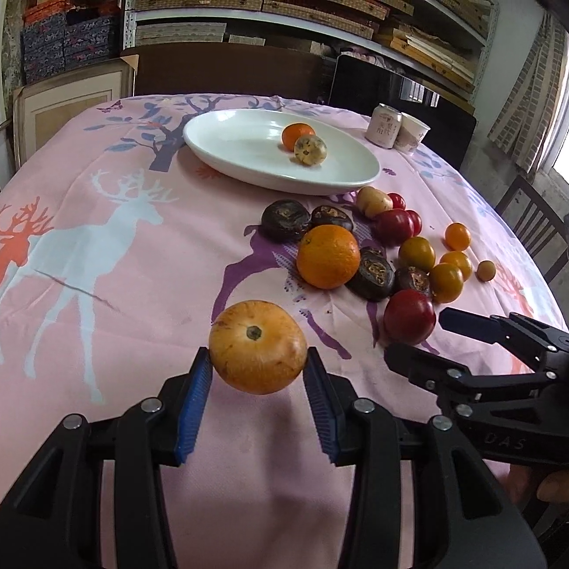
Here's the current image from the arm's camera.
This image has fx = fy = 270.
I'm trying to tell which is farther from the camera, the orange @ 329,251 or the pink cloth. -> Comparing the pink cloth and the orange @ 329,251, the more distant object is the pink cloth.
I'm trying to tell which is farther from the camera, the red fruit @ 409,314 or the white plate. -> Comparing the white plate and the red fruit @ 409,314, the more distant object is the white plate.
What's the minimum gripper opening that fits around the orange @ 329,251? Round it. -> The breadth of the orange @ 329,251 is about 4 cm.
